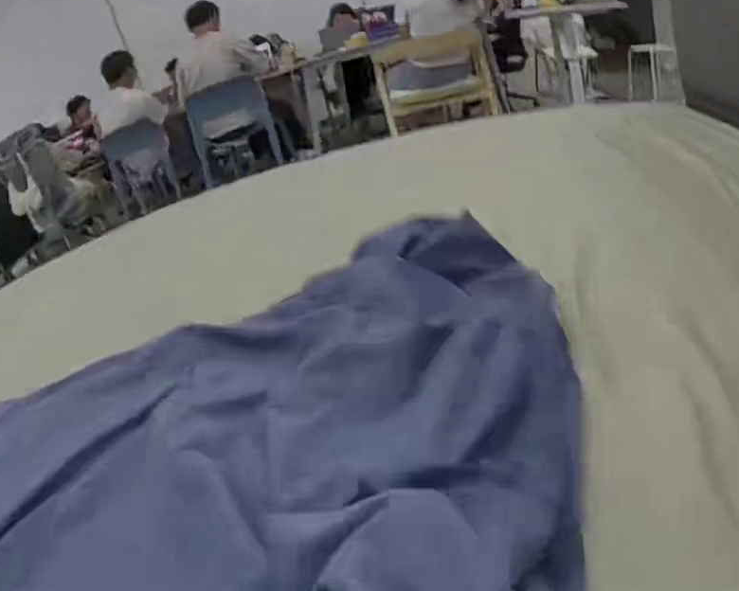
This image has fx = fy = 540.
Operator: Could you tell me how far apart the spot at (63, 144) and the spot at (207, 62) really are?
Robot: 186.1 centimeters.
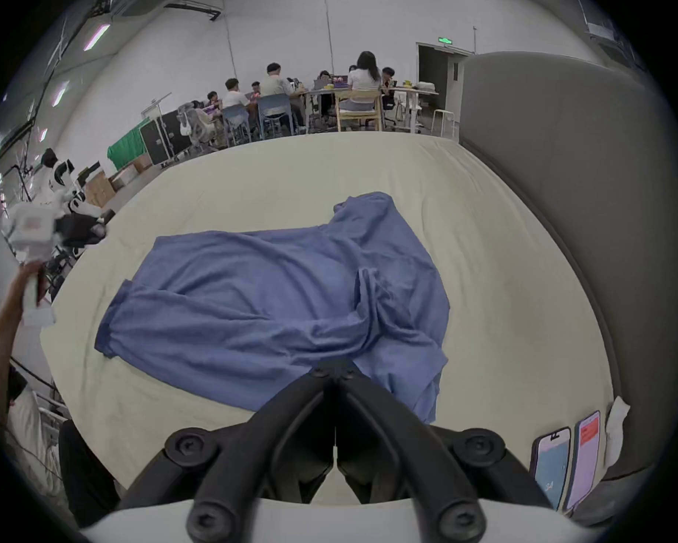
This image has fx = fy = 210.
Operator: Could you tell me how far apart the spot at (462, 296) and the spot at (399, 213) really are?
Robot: 21.4 centimeters.
